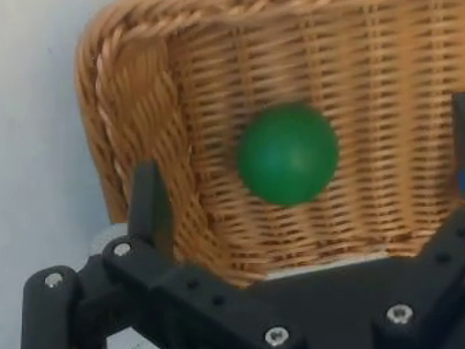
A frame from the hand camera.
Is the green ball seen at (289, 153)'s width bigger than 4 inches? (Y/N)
N.

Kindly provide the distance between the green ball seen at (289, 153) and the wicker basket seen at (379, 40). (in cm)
6.1 centimeters.

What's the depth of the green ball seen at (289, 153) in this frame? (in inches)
13.7 inches.

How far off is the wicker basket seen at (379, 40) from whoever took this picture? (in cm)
35.0 centimeters.

